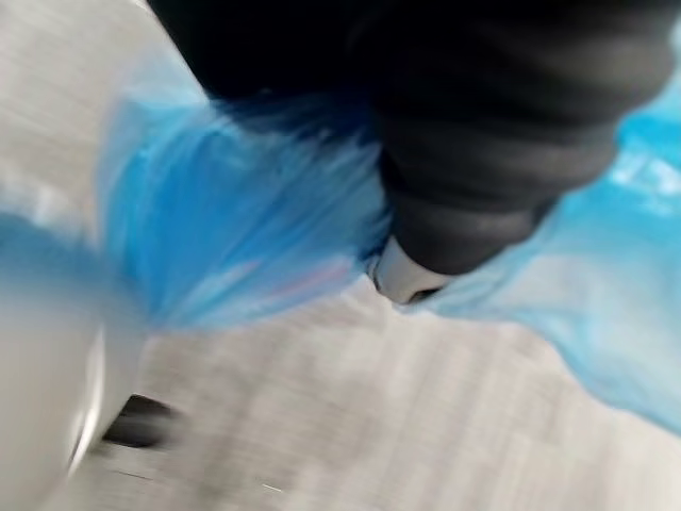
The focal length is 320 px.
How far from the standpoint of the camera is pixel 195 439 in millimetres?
503

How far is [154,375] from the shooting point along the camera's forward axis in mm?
480

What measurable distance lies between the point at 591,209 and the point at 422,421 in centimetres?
73.1

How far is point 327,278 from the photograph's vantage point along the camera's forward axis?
0.10 metres

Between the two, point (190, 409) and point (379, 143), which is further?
point (190, 409)

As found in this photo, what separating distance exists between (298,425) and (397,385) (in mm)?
218

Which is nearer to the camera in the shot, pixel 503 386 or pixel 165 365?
pixel 165 365

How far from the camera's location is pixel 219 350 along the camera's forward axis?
524 mm

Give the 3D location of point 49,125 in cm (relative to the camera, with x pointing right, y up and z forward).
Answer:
(-42.1, 19.4, 44.6)

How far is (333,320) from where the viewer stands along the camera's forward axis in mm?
614

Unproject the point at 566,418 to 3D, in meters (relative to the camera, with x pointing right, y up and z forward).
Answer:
(0.614, -0.439, 0.916)

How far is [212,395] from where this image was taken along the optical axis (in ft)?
1.70

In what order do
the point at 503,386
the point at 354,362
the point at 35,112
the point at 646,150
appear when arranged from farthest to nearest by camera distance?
the point at 503,386 → the point at 354,362 → the point at 35,112 → the point at 646,150

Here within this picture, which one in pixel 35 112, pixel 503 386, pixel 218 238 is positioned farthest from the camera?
pixel 503 386

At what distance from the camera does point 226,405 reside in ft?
1.72

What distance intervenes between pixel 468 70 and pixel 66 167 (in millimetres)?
592

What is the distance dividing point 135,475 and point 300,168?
0.59 m

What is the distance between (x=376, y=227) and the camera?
0.09 meters

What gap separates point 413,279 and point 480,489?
3.001ft

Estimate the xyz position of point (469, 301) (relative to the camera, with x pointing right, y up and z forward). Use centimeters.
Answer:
(3.7, -1.2, 10.0)

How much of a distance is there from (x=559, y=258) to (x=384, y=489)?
729mm

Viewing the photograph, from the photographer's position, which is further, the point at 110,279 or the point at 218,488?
the point at 218,488

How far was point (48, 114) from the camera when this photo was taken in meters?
0.45
